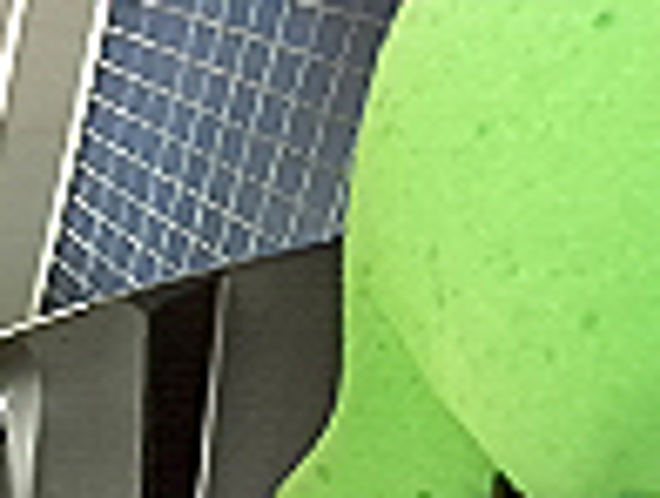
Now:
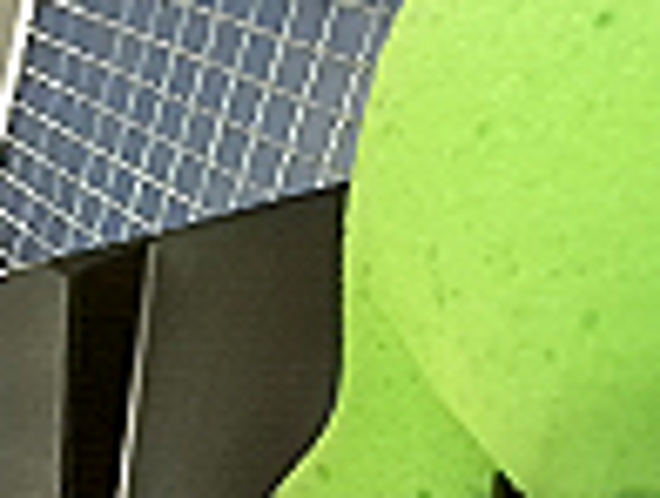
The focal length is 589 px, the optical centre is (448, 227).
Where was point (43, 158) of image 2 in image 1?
[111, 184]
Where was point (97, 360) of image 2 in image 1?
[173, 391]
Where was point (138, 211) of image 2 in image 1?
[200, 236]
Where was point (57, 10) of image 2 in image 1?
[123, 42]
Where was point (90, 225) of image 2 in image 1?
[155, 248]
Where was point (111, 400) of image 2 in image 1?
[186, 431]
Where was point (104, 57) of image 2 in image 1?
[167, 87]
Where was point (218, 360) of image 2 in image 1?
[290, 394]
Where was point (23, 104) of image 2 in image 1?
[92, 132]
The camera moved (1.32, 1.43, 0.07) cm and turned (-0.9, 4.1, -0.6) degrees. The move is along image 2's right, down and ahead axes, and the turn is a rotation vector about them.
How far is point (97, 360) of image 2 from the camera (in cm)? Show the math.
In image 1: (173, 391)
Lens distortion: small
Without the rotation = (173, 391) rotated by (0.9, -4.1, 0.6) degrees = (119, 384)
Parallax in y = 384 − 360 = 24 px
Pixels from centre = 384 − 227 = 157 px
Depth = (focal length × move down − pixels from centre × move ahead) ÷ parallax = (589 × 1.43 − 157 × 0.07) ÷ 24 = (842.27 − 10.99) ÷ 24 = 831.28 ÷ 24 = 34.6 cm
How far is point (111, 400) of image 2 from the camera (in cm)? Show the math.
In image 1: (186, 431)
Lens distortion: small
Without the rotation = (186, 431) rotated by (0.9, -4.1, 0.6) degrees = (133, 425)
Parallax in y = 425 − 400 = 25 px
Pixels from centre = 425 − 227 = 198 px
Depth = (focal length × move down − pixels from centre × move ahead) ÷ parallax = (589 × 1.43 − 198 × 0.07) ÷ 25 = (842.27 − 13.86) ÷ 25 = 828.41 ÷ 25 = 33.1 cm
